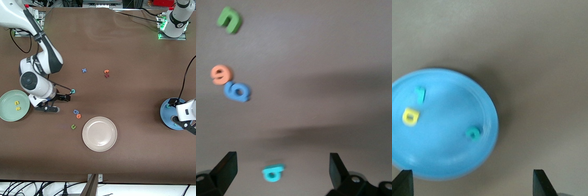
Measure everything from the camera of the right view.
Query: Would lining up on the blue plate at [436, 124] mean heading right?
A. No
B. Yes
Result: A.
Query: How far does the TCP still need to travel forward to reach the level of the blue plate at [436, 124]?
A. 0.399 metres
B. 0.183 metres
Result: B.
